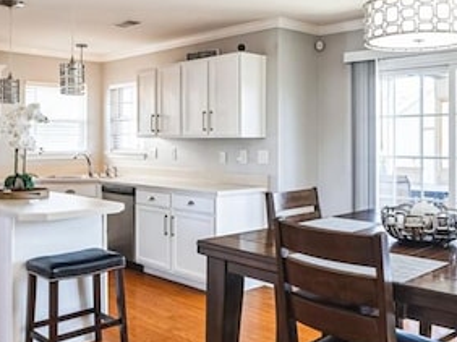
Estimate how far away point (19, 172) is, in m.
3.650
